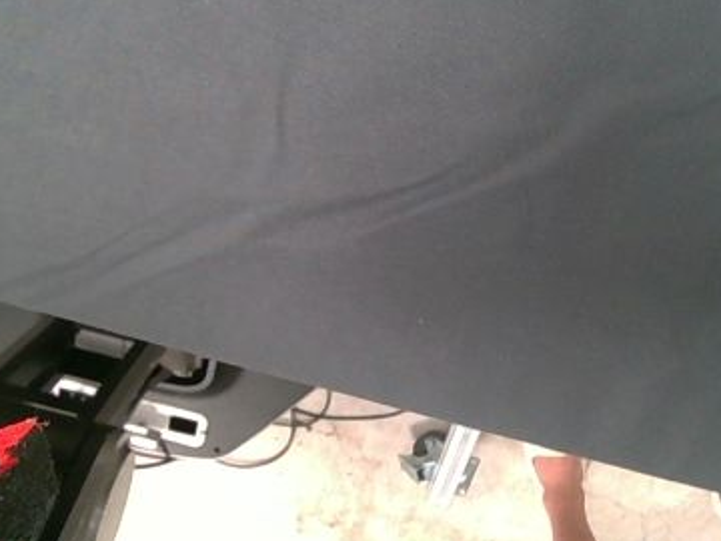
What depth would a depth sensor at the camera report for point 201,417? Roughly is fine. Roughly 100 centimeters from the viewpoint.
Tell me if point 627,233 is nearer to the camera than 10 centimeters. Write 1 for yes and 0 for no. 0
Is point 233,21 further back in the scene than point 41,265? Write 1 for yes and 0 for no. 0
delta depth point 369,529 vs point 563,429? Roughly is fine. Around 138 centimeters deeper.
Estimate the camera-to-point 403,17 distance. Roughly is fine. Maybe 21 centimeters.
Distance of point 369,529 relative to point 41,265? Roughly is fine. I'd say 151 centimeters.
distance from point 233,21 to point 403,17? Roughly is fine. I'd say 5 centimeters.
